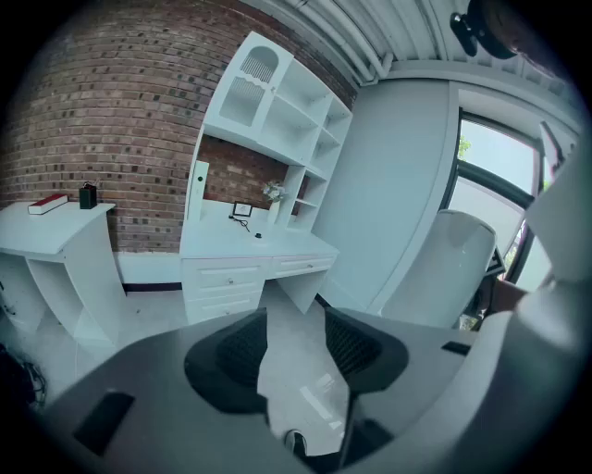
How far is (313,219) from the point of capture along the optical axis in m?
1.314

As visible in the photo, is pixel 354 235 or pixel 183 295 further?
pixel 354 235

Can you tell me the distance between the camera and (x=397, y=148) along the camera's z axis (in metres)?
1.003

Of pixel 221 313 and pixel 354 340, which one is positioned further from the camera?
pixel 221 313

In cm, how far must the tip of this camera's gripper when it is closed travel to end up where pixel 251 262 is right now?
56.4

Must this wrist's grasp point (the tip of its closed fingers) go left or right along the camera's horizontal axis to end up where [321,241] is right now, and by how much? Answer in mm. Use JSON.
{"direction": "right", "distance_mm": 216}

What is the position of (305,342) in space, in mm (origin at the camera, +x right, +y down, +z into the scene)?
(84, 896, 1050)

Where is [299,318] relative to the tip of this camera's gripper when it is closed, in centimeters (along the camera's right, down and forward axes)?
(2.4, 73.9, 117.7)

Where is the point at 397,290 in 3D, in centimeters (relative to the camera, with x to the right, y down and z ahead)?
(90.7, 46.1, 105.2)

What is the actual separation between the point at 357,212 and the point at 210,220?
1289mm

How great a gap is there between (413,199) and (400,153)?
0.458 metres

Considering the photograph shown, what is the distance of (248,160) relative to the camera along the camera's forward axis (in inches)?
40.05

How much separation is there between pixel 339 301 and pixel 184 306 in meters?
1.516

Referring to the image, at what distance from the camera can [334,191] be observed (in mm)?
1537

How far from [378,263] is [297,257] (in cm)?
84.5

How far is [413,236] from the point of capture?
0.953 metres

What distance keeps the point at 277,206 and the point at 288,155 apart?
0.413 metres

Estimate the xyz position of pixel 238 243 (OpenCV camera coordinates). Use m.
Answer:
(-0.288, 0.021, 0.666)

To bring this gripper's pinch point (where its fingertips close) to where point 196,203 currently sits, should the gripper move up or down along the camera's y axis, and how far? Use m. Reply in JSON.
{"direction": "up", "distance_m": 0.250}

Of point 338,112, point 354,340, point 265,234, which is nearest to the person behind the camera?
point 354,340

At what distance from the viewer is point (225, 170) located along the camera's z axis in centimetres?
95.4

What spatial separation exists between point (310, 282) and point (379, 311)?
0.733 meters

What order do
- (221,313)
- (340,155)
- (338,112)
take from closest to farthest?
1. (221,313)
2. (338,112)
3. (340,155)

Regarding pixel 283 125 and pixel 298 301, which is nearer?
pixel 283 125

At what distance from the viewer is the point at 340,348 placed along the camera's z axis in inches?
3.35

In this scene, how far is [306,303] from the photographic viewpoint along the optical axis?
1.344 meters

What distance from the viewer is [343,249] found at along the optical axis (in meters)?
1.453
